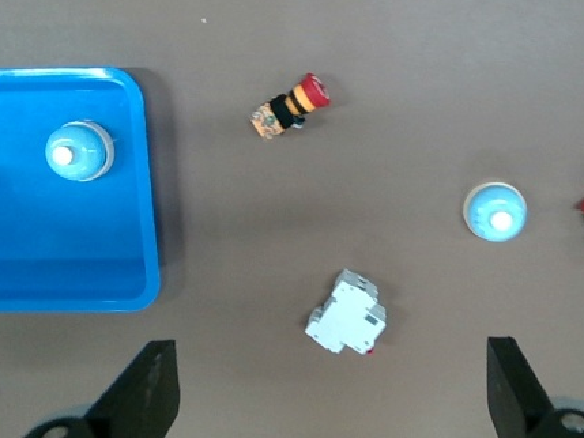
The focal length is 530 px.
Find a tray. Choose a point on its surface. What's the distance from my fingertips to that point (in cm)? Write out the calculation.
Where the fingertips would meet: pixel (331, 348), depth ~ 16.4 cm
Tray: pixel (61, 244), depth ~ 59.0 cm
Ahead = object depth - fingertip depth = 59.0 - 16.4 = 42.6 cm
Right of the fingertips ~ -33.3 cm
Down from the fingertips ~ 3.9 cm
Distance = sqrt(ahead**2 + right**2 + down**2) = sqrt(42.6**2 + (-33.3)**2 + 3.9**2) = 54.2 cm
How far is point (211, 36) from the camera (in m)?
0.55
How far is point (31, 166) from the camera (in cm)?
57.5
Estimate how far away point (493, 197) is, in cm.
53.8
